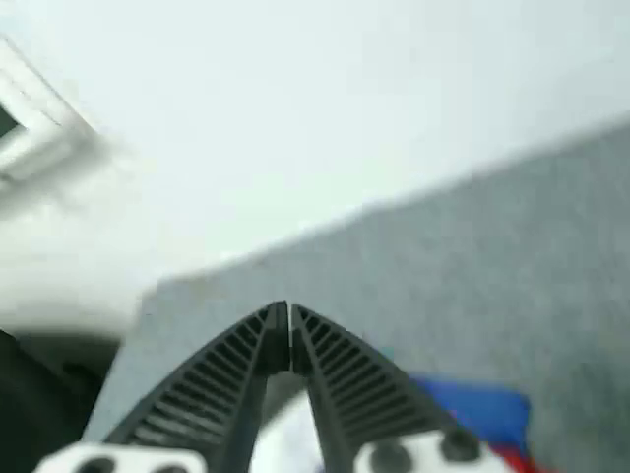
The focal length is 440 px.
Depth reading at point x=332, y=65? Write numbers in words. Forty-seven centimetres
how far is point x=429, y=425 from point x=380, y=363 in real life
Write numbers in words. Two centimetres
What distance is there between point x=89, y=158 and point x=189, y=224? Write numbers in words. Fifteen centimetres
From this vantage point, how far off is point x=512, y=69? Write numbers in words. Forty-six centimetres
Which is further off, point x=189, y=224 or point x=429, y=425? Point x=189, y=224
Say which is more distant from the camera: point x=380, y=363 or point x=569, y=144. Point x=569, y=144
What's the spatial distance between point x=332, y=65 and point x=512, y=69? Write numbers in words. Eighteen centimetres
